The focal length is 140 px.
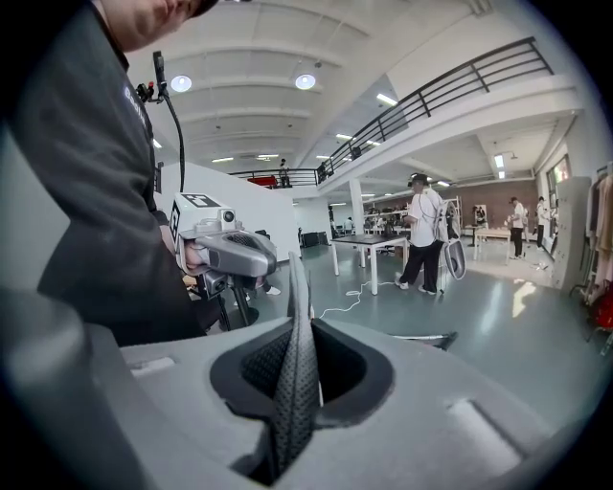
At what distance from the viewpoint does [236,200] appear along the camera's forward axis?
3513 mm

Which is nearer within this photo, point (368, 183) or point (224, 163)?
point (368, 183)

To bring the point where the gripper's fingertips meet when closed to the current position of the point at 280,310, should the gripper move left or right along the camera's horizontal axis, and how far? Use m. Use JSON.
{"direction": "left", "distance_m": 0.376}

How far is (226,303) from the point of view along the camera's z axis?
2.129 m

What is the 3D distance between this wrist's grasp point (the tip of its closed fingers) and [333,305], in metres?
1.814

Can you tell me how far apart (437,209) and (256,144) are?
8305 mm

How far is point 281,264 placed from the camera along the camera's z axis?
4.411 metres

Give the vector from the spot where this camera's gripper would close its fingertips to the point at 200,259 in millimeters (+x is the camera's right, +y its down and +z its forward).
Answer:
(-146, -34, 71)

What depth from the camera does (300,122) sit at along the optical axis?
550.5 cm

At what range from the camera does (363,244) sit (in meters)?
1.830

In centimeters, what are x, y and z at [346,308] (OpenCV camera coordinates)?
(44.8, 74.2, 162.8)

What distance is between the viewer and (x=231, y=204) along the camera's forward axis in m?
3.417

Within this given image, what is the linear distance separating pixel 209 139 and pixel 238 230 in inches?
329.21

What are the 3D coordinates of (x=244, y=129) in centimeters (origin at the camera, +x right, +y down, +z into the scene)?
(-293.3, -537.5, 525.4)

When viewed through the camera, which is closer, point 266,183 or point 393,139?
point 393,139

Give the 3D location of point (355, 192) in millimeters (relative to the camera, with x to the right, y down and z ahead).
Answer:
(1403, -1609, 4061)

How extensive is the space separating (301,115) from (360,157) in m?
4.119

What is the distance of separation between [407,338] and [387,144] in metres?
3.478

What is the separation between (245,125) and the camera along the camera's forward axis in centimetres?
504.9

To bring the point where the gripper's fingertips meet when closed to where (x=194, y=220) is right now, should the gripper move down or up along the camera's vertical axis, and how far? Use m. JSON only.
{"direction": "up", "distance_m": 0.089}

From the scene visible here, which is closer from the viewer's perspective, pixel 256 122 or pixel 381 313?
pixel 381 313

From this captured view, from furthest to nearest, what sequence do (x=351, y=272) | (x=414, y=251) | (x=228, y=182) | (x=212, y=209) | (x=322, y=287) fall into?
1. (x=228, y=182)
2. (x=351, y=272)
3. (x=322, y=287)
4. (x=414, y=251)
5. (x=212, y=209)

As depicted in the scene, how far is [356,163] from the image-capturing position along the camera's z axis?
3.532 m

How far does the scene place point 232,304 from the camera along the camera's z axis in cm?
208.0

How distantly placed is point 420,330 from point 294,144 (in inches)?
352.74

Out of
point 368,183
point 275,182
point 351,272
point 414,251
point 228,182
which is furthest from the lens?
point 275,182

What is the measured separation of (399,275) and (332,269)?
1.407 metres
